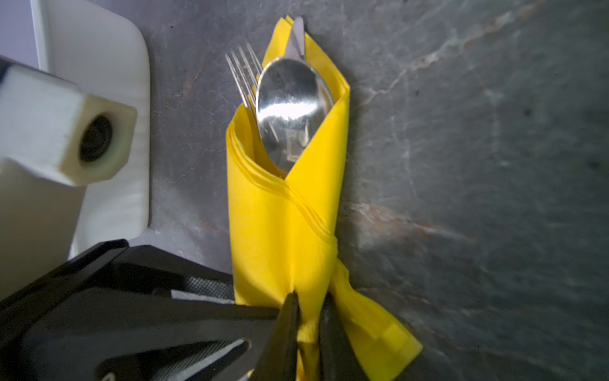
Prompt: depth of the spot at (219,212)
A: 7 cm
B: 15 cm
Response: B: 15 cm

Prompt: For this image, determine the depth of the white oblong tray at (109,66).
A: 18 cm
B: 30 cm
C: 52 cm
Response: A: 18 cm

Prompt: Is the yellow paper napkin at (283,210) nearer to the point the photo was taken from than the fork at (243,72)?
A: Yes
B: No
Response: A: Yes

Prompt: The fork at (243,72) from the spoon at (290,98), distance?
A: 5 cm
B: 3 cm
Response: A: 5 cm

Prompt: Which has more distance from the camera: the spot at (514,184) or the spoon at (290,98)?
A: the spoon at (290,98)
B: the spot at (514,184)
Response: A: the spoon at (290,98)

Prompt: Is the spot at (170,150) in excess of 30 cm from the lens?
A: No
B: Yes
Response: A: No

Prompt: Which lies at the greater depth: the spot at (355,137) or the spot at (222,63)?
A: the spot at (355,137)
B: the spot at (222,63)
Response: B: the spot at (222,63)

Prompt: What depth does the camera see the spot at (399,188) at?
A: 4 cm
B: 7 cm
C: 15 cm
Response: B: 7 cm

